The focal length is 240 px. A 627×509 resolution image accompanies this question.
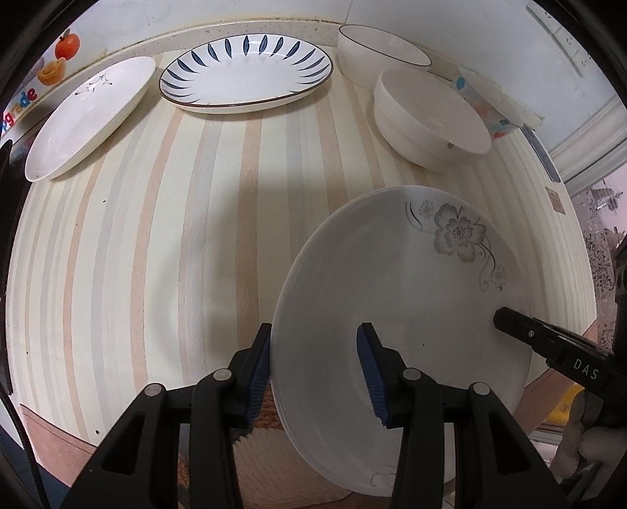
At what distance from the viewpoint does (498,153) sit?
250 millimetres

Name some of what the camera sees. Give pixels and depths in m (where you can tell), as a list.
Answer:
- sprig-print white plate (90, 117)
- black-rimmed white bowl (380, 51)
- blue-leaf plate (246, 74): 0.201 m

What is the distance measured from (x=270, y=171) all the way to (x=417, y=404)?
17.2 centimetres

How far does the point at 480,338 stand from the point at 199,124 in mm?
309

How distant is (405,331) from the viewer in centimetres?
16.3

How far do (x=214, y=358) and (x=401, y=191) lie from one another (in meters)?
0.161

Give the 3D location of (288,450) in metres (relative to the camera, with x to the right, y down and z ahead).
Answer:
(-0.018, 0.120, 0.122)

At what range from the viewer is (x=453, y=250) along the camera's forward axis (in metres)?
0.174

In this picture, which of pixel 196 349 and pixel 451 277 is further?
pixel 451 277

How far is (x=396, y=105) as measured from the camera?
5.51 inches

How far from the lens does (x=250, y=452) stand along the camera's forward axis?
117mm

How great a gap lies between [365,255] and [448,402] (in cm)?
10.9

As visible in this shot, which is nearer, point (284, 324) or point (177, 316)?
point (284, 324)

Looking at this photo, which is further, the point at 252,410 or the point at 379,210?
the point at 379,210

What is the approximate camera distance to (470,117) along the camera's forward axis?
0.553ft

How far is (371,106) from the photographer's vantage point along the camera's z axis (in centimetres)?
21.4

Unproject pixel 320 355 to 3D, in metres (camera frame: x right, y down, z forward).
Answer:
(0.002, 0.051, 0.131)

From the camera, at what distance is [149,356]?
123mm
